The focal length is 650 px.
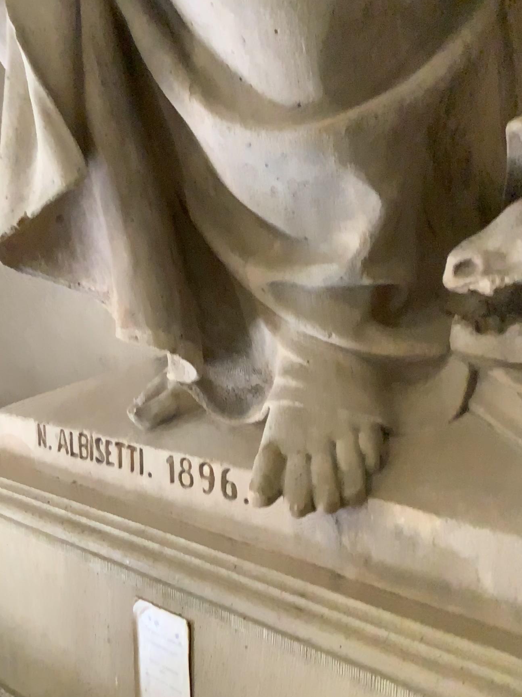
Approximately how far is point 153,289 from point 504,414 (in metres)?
0.58

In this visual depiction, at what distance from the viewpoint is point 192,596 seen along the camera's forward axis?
1.08m

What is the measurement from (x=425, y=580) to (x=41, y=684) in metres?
0.97

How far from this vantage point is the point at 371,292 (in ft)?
3.55

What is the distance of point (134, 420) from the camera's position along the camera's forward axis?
1.34m

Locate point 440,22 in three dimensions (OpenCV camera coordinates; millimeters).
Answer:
(278, -502, 1000)

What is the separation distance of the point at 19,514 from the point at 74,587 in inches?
9.1

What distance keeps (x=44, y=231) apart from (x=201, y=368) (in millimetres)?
365

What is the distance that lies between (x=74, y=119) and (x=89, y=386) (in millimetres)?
724

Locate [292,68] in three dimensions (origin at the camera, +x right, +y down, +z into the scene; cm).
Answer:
(4, -37, 85)

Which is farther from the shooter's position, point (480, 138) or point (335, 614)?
point (480, 138)

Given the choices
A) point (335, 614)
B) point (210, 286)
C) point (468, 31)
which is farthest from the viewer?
point (210, 286)

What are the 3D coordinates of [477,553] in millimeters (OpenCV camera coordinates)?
(284, 269, 846)

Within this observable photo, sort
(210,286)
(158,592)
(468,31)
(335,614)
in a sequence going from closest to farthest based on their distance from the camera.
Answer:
(335,614)
(468,31)
(158,592)
(210,286)

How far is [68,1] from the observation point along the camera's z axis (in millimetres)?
1031

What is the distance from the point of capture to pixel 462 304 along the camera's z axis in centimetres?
110

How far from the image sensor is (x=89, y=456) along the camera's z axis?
1.39m

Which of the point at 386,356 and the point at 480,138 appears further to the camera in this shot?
the point at 480,138

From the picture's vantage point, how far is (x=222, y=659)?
105 cm

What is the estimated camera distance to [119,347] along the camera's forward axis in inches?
95.6

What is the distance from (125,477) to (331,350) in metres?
0.53

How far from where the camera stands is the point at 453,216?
1.16 m

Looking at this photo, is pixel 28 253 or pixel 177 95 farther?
pixel 28 253
